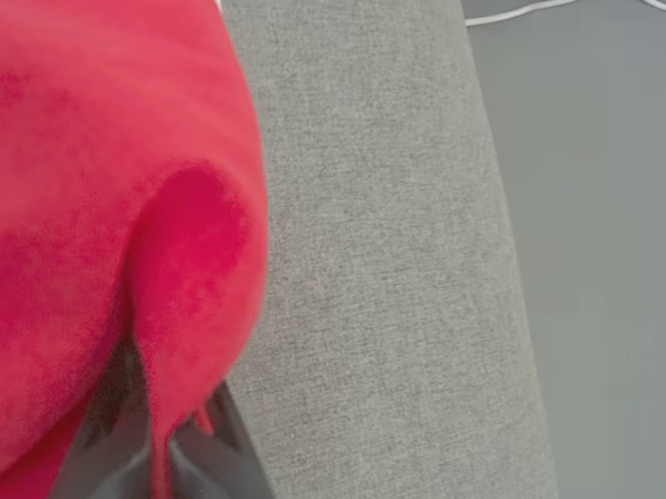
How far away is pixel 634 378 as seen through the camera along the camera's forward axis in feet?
2.290

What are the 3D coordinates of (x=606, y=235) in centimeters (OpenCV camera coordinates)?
(26.7, -1.3, 72.1)

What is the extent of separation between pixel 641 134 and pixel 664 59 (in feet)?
0.352

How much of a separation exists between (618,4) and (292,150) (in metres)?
0.713

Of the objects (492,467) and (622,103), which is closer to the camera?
(492,467)

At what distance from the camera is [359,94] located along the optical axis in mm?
244

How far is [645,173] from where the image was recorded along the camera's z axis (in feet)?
2.530

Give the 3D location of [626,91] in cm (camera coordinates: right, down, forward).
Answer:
(31.1, -17.1, 79.1)

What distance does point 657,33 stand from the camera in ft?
2.721

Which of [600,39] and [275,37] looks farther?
[600,39]

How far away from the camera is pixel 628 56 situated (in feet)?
2.639

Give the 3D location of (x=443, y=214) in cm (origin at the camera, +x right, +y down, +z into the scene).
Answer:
(3.9, -1.3, 25.5)

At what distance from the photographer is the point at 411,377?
232mm

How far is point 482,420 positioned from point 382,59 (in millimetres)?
137

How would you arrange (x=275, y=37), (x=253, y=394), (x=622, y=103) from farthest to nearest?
(x=622, y=103)
(x=275, y=37)
(x=253, y=394)

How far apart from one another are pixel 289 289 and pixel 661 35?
0.765 m

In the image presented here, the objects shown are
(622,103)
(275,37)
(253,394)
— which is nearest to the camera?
(253,394)

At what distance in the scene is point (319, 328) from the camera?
219 millimetres

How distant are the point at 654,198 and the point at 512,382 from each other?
1.917 ft

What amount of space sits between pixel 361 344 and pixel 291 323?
26 millimetres

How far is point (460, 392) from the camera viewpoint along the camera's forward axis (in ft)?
0.790

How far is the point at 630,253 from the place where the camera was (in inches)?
28.74
